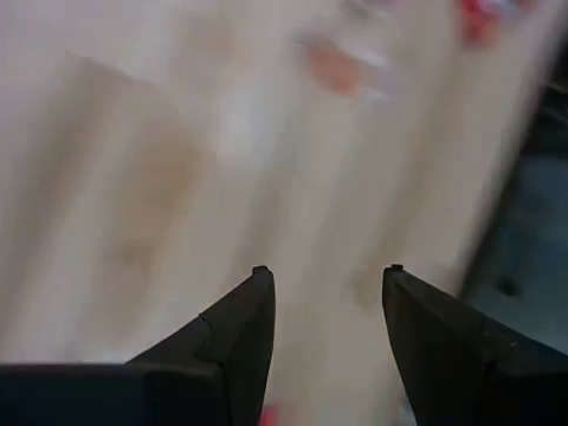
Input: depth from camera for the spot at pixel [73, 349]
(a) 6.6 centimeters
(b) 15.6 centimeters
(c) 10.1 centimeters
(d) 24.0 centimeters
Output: (d)
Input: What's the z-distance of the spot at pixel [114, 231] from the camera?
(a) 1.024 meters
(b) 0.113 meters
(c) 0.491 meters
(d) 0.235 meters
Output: (d)
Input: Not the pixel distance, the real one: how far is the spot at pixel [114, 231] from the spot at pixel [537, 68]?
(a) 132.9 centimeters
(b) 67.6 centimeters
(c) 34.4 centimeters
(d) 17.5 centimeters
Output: (c)
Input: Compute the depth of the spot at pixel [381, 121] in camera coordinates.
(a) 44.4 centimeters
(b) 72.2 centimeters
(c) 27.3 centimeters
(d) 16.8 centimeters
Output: (c)
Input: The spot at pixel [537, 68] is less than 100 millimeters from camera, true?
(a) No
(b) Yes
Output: (a)
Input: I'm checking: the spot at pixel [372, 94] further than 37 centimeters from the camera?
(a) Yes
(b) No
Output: (b)
